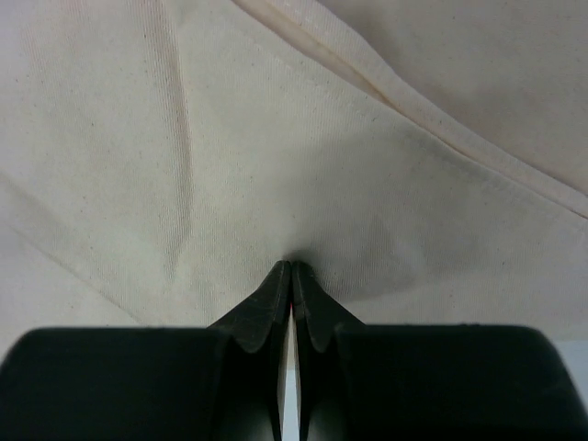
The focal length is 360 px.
A string stretched from the point at x=187, y=147 to the cloth at x=277, y=138 would measure four centimetres.
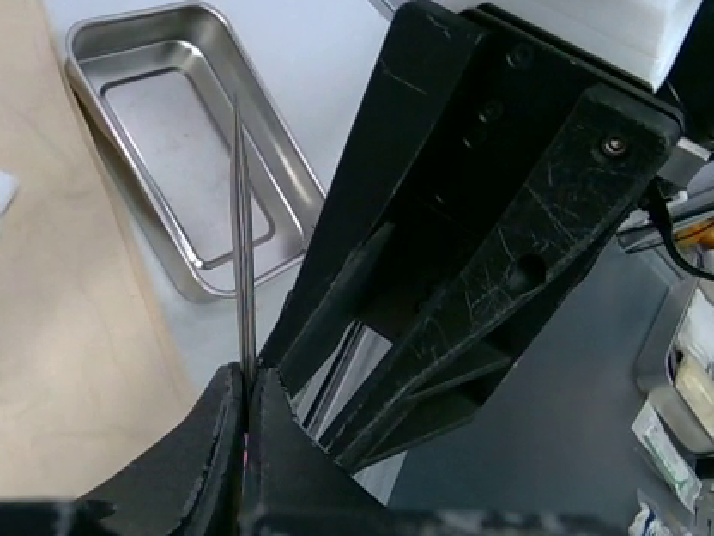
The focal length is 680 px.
A string stretched from the steel tray at x=182, y=141 to the point at x=399, y=157 would measure forty-three centimetres.
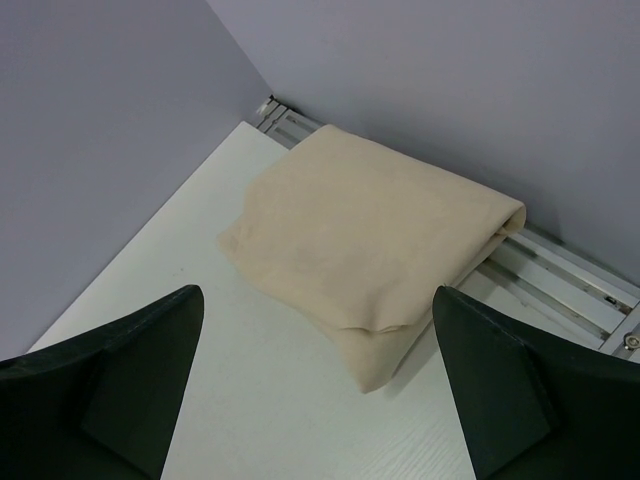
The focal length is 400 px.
A string stretched from the folded cloth at x=370, y=240 to the rail at x=560, y=280 would measure eighteen centimetres.
